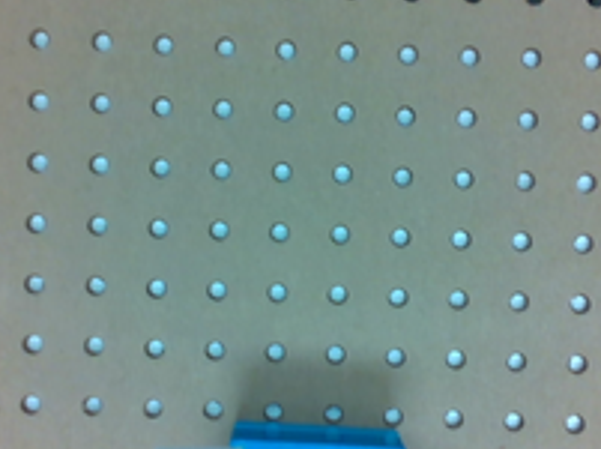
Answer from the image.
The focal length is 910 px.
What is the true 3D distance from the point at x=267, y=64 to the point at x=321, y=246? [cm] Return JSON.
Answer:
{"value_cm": 7.9}
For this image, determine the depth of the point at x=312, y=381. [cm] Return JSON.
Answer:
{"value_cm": 38.5}
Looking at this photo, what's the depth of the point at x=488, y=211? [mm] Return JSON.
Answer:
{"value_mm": 385}
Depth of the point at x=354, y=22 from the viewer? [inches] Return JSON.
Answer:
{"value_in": 15.0}
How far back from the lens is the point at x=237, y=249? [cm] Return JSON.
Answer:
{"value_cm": 38.4}
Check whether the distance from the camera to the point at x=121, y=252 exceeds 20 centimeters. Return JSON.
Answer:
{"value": true}
